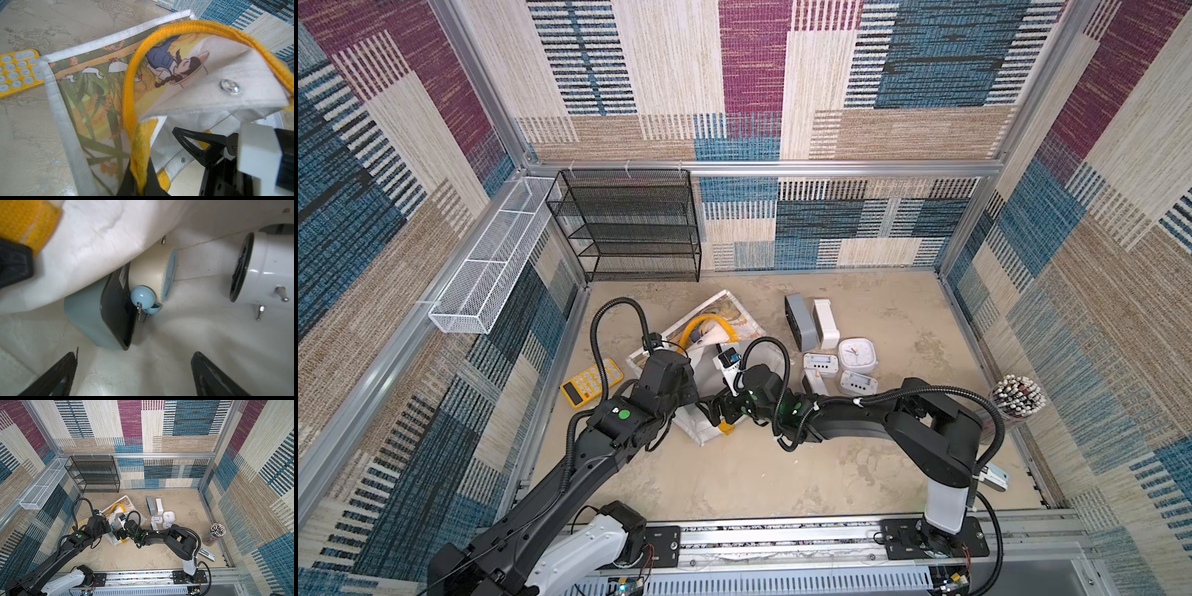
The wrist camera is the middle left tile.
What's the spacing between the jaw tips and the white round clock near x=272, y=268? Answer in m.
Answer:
About 0.148 m.
